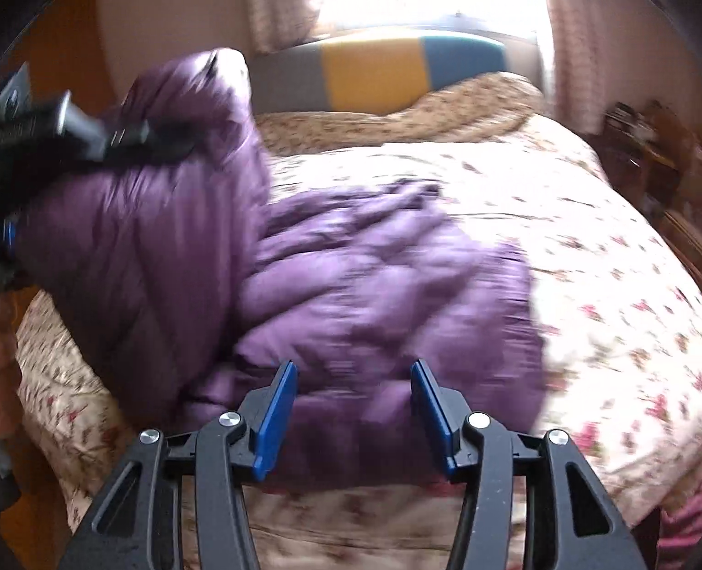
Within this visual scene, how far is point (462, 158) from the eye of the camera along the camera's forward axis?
439 millimetres

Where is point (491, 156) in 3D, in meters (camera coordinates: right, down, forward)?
(0.271, -0.253, 0.456)

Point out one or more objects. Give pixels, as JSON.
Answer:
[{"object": "purple quilted puffer jacket", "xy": [375, 285]}, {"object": "cream floral quilt", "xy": [603, 266]}]

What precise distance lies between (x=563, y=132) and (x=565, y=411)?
93.2cm

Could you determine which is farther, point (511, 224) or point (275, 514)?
point (511, 224)

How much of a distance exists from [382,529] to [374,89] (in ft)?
3.751

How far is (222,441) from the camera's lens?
62 mm

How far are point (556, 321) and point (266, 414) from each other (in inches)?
9.20

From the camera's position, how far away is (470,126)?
33.80 inches

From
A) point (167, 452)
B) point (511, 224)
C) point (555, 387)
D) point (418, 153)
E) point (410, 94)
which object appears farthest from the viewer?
point (410, 94)

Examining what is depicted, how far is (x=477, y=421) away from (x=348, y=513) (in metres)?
0.118

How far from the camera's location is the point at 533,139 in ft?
2.412

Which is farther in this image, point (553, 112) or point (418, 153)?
point (553, 112)

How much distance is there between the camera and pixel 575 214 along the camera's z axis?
30.0 cm

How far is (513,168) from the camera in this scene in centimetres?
41.4

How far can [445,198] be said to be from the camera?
35.8 cm

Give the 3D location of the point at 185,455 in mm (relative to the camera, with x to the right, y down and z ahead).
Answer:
(-48, 48, 59)

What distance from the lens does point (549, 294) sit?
0.710 feet
